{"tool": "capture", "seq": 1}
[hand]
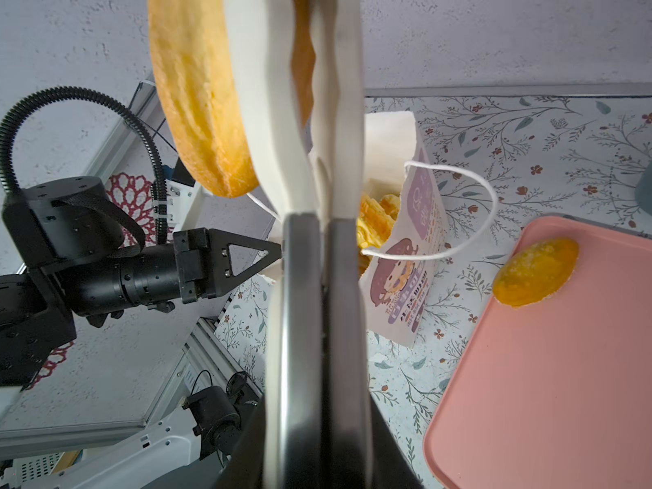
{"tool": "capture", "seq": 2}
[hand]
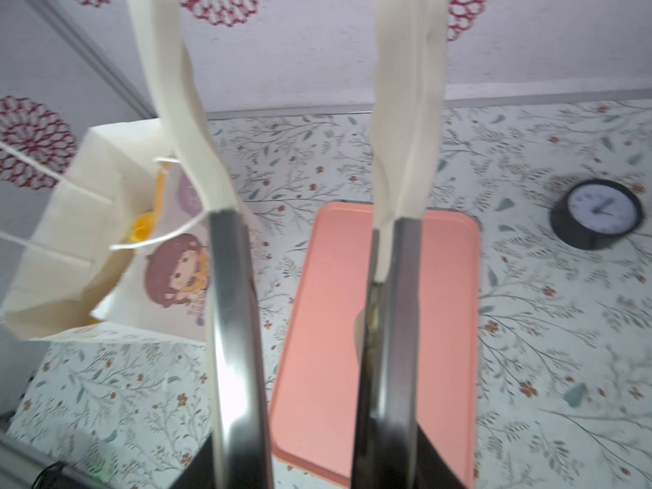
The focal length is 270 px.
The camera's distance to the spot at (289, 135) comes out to twenty-four inches.
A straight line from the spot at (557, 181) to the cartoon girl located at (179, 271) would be twenty-two inches long.
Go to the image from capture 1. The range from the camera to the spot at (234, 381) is twenty-three inches.
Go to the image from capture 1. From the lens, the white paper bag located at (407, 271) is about thirteen inches away.
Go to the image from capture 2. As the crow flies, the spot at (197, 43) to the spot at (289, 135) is ten inches.
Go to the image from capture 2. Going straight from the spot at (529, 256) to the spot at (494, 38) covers fourteen inches.
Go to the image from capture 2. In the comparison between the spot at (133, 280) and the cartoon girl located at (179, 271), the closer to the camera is the spot at (133, 280).
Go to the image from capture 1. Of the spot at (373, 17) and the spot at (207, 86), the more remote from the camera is the spot at (373, 17).
